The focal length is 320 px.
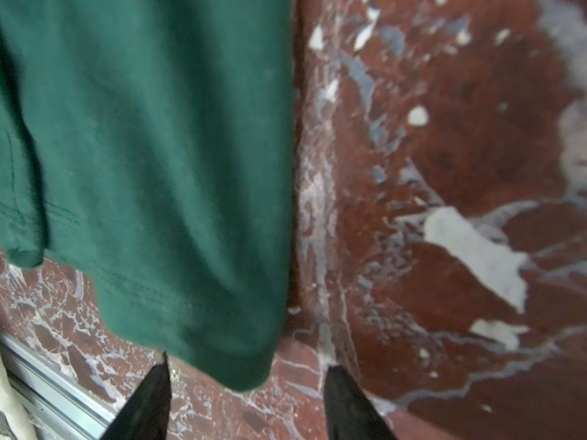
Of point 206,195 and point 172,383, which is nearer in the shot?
point 206,195

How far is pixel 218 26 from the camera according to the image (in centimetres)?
7.1

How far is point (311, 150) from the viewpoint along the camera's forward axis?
8.3cm

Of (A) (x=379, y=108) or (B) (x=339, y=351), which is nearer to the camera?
(A) (x=379, y=108)

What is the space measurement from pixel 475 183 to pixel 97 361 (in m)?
0.190

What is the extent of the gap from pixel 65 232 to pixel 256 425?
0.105m

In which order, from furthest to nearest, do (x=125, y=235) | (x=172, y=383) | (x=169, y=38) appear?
(x=172, y=383) > (x=125, y=235) > (x=169, y=38)

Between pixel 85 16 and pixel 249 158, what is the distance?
0.057 meters

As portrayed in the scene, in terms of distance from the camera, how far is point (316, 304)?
3.97 inches

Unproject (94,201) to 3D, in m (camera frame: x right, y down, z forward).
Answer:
(-0.065, -0.006, 0.096)

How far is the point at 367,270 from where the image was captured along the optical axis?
0.091 m

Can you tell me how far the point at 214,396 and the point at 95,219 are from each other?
86 mm

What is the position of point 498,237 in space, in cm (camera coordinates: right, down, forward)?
(4.3, 0.3, 7.8)

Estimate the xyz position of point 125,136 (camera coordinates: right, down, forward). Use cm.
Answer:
(-4.8, -2.2, 8.4)

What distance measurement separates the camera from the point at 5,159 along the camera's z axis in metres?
0.108

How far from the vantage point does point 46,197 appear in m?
0.111

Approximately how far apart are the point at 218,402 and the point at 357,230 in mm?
98

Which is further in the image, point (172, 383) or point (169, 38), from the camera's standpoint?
point (172, 383)

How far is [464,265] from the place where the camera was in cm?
8.2

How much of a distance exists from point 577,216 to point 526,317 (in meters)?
0.024

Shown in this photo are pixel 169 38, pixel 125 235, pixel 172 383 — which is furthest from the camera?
pixel 172 383

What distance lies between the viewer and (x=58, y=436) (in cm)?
22.3

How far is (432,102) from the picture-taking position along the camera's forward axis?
0.071 meters
